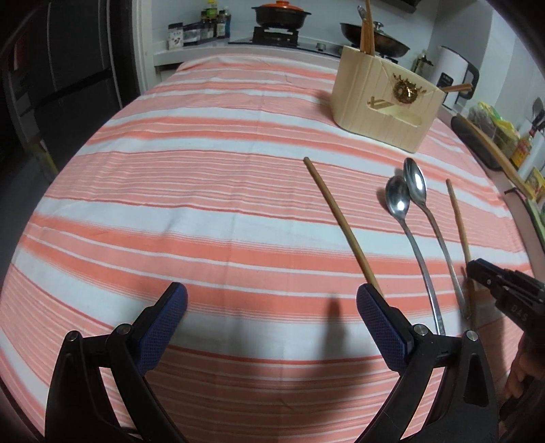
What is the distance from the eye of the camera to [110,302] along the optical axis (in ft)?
0.37

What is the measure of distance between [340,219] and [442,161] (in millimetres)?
320

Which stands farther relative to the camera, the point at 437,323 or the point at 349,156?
the point at 349,156

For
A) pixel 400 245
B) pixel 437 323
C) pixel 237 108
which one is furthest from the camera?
pixel 237 108

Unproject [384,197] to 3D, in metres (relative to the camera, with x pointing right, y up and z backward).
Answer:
(0.122, 0.030, -0.202)

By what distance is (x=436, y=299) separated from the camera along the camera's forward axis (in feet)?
0.44

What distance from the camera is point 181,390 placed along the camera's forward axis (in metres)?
0.09

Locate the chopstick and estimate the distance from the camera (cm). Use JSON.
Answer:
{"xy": [341, 222], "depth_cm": 17.3}

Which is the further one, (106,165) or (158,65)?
(158,65)

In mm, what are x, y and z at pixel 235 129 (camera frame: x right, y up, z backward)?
(-44, 120, -244)

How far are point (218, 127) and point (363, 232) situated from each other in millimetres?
212

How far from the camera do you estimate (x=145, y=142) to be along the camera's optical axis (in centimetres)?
22.1

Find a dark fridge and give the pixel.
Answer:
(68, 85)

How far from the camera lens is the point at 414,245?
6.63 inches

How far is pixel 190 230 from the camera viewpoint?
0.15 meters

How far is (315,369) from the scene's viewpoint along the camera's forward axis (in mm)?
106

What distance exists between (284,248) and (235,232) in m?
0.04

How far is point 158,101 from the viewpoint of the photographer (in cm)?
30.3

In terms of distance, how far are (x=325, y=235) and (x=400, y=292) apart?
0.08m
